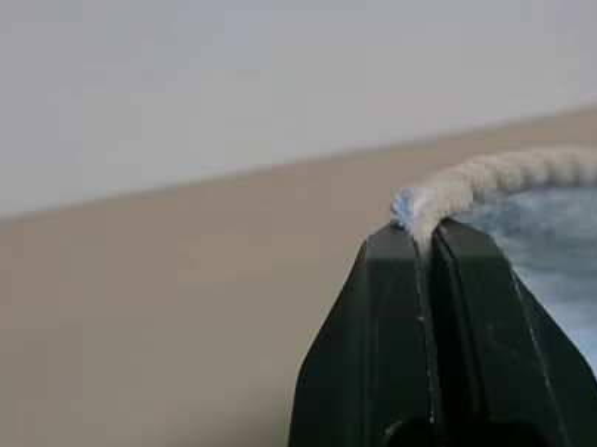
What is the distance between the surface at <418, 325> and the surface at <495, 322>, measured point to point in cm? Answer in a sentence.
The actual distance between the surface at <418, 325> and the surface at <495, 322> is close to 0.9 cm.
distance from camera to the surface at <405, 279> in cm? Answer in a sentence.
The surface at <405, 279> lies at roughly 7.2 cm from the camera.
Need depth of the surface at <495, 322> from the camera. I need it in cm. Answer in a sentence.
Seen from the camera, the surface at <495, 322> lies at a depth of 6.6 cm.
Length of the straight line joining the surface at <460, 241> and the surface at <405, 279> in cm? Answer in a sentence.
Measured point to point, the surface at <460, 241> and the surface at <405, 279> are 1.5 cm apart.
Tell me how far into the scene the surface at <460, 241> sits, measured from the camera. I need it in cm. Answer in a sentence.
The estimated depth of the surface at <460, 241> from the camera is 8.2 cm.
